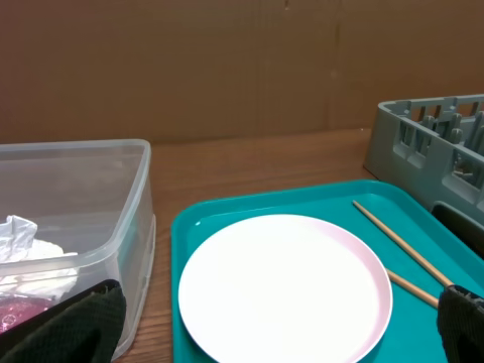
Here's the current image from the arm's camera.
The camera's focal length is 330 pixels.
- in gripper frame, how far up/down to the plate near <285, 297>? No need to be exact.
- down: 15 cm
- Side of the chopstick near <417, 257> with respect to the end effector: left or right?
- right
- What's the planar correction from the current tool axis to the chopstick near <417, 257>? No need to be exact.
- right: 14 cm / down: 15 cm
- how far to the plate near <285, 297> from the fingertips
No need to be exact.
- about 21 cm
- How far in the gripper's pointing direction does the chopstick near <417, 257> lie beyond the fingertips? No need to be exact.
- about 21 cm
